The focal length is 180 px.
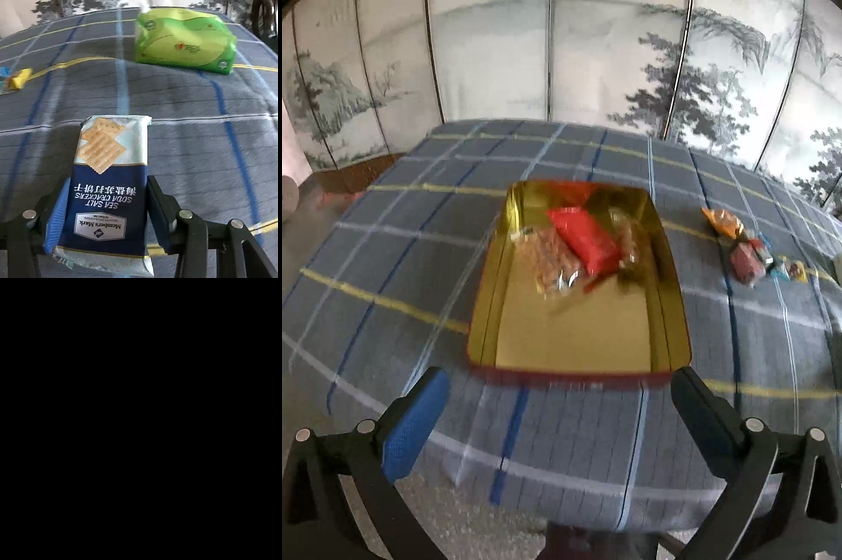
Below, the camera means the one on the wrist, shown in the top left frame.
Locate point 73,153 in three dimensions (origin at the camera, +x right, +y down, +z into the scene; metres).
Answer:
(-0.056, 0.013, 0.149)

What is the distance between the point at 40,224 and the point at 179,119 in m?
0.145

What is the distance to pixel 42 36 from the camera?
347 mm

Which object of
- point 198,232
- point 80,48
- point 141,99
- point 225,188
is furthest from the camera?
point 80,48

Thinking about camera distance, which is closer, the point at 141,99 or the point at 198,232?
the point at 198,232

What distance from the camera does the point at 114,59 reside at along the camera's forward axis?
0.723 feet

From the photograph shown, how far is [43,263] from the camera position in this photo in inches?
3.75

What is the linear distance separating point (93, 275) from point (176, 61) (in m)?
0.234

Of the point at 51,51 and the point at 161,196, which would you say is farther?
the point at 51,51

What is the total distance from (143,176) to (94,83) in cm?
13.5

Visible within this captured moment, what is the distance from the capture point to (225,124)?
0.166m

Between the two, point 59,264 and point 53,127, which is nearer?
point 59,264

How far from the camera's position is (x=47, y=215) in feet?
0.239

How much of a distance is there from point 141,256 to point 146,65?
20.7 cm

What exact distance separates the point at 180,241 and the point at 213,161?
0.090 metres

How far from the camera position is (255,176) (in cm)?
13.4

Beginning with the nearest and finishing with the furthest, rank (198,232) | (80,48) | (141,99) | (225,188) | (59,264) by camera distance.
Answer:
(198,232), (59,264), (225,188), (141,99), (80,48)

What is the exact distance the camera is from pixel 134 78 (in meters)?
0.200

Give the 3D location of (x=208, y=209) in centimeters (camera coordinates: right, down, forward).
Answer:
(5.3, 5.2, 12.1)

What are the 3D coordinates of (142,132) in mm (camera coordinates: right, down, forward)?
(3, -5, 140)

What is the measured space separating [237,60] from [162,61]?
0.137 metres

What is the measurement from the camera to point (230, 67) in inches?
8.08

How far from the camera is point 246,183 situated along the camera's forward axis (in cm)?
13.1
